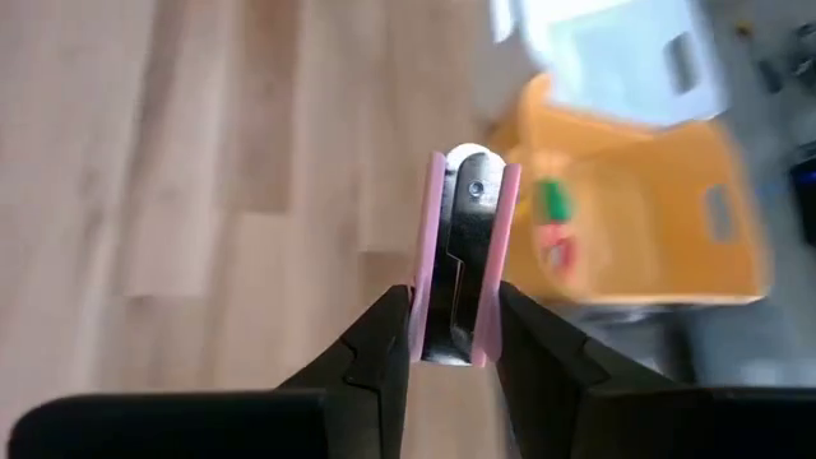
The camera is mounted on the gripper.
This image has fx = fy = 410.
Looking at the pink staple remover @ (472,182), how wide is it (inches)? About 0.8 in.
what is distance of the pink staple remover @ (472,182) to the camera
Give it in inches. Somewhere near 4.0 in.
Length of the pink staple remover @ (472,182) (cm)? 5.6 cm, roughly.
